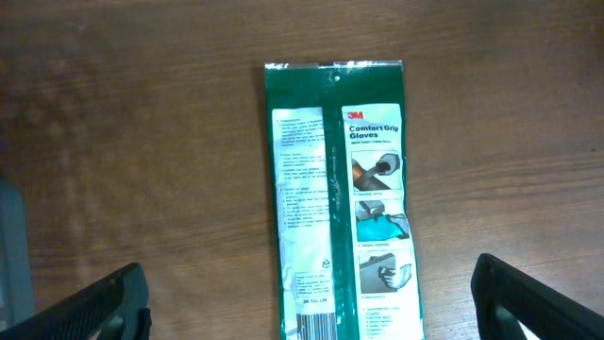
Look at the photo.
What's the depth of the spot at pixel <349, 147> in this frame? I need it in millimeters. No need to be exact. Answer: 299 mm
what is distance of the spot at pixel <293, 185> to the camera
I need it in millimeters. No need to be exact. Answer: 297 mm
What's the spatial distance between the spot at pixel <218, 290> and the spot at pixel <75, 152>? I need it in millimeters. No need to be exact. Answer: 201 mm
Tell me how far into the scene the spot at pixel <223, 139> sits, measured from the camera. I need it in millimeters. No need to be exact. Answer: 313 mm
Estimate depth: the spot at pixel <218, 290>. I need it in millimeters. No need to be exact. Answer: 298 mm
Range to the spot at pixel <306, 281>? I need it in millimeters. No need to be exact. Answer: 286 mm
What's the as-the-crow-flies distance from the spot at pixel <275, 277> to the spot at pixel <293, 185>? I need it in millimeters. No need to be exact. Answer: 92 mm
